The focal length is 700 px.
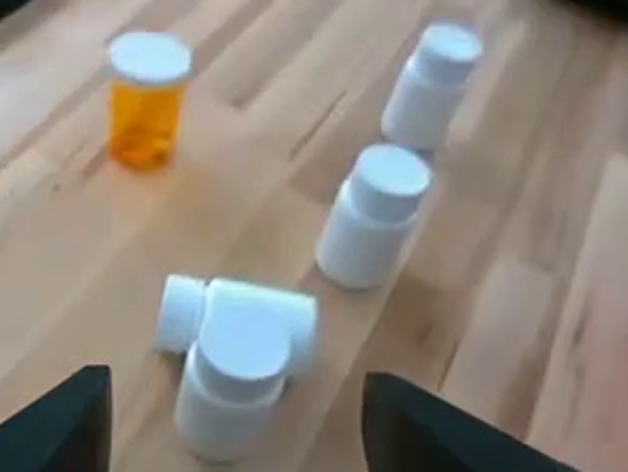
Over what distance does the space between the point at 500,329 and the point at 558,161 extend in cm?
16.3

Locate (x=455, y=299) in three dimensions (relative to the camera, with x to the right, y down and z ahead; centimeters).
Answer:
(7.5, 3.5, 39.8)

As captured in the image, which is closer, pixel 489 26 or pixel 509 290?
pixel 509 290

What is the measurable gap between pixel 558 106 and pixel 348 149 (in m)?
0.18

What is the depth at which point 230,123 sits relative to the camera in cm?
45.1

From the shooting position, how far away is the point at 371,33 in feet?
1.85

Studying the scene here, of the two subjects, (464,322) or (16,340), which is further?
(464,322)

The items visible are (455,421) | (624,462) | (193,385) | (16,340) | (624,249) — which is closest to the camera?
(455,421)

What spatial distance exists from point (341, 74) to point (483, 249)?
17.0cm

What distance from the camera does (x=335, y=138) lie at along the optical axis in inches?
18.35

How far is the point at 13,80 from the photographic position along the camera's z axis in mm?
427

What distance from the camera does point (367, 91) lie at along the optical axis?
50.9cm

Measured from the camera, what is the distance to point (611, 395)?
1.251 feet

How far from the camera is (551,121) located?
53.9 cm

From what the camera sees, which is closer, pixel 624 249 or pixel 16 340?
pixel 16 340

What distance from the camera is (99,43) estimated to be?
0.47 m

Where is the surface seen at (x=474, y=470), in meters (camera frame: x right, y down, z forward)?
(0.017, 0.025, 0.077)

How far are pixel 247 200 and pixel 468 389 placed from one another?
6.22 inches

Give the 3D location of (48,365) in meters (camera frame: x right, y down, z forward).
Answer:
(-0.123, 0.060, 0.303)

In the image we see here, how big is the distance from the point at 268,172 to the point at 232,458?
0.19m

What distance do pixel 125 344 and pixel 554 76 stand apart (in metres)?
0.41

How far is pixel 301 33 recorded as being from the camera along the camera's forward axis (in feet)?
1.77

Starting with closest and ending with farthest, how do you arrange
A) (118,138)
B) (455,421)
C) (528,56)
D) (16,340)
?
(455,421) → (16,340) → (118,138) → (528,56)
